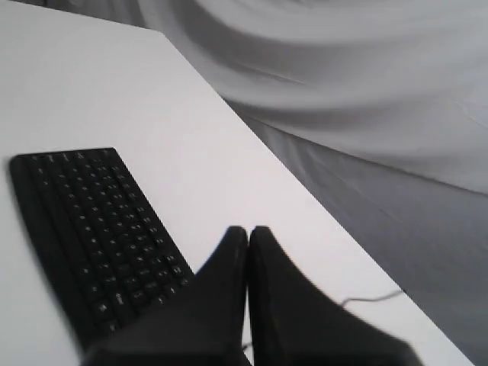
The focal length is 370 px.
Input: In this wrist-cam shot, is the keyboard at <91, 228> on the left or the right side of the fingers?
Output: left
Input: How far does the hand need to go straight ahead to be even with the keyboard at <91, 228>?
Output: roughly 30.0 cm
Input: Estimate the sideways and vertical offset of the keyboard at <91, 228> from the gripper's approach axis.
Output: left: 17.9 cm / down: 15.2 cm
